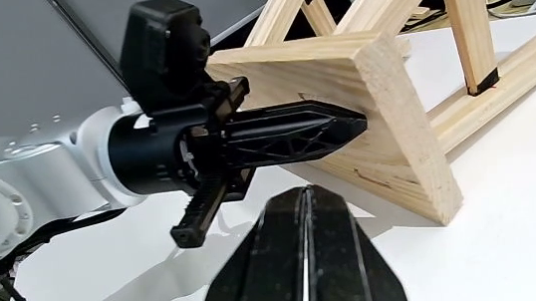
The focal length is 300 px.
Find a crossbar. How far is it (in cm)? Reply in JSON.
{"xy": [470, 28], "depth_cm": 23.6}
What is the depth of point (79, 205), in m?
0.19
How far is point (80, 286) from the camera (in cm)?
37.8
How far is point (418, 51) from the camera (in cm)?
42.2
